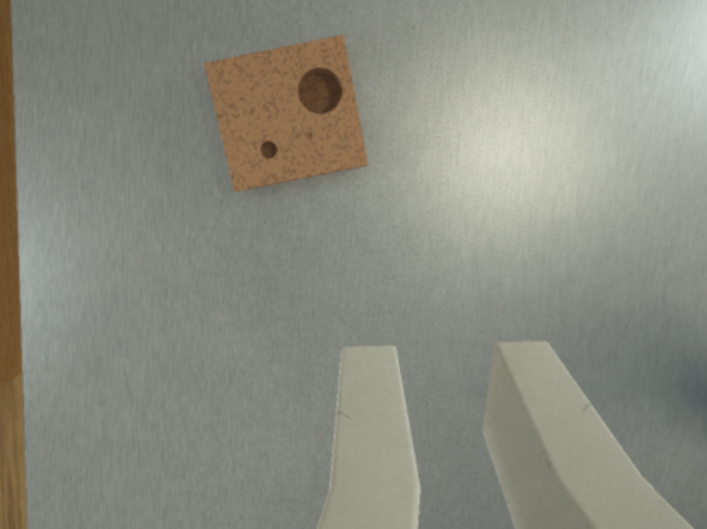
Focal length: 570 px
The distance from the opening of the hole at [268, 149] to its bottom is 0.009 metres.
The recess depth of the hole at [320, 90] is 0.019 metres.
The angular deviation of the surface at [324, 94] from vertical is 90°.
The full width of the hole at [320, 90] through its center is 0.027 metres.
